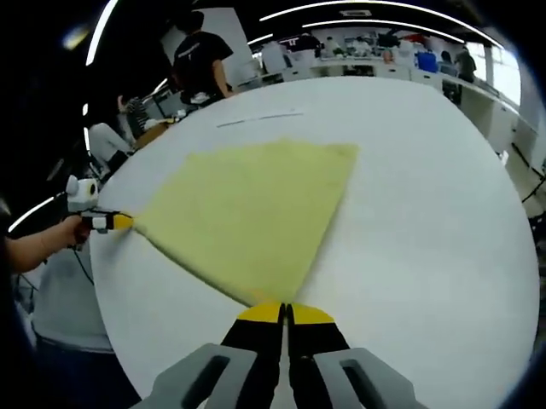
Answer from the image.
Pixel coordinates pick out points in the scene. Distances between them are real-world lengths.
Straight-line distance, point column 192, row 338 to point column 406, row 133: 391 mm.
Straight-line distance, point column 403, row 93 to point column 319, row 304: 633 mm.
Straight-line distance, point column 424, row 245 to point column 383, row 155: 136 mm.
Seen from the camera, point column 403, row 93 lies at a depth of 367 mm.
Taking point column 424, row 245 as the reference, point column 377, row 84 is farther away by 344 mm.
The camera sees point column 406, row 133 at a depth of 222 mm.
In camera coordinates, point column 192, row 338 has a depth of 119 mm.
Looking at point column 383, row 155 and point column 319, row 304, the camera sits closer to point column 319, row 304.
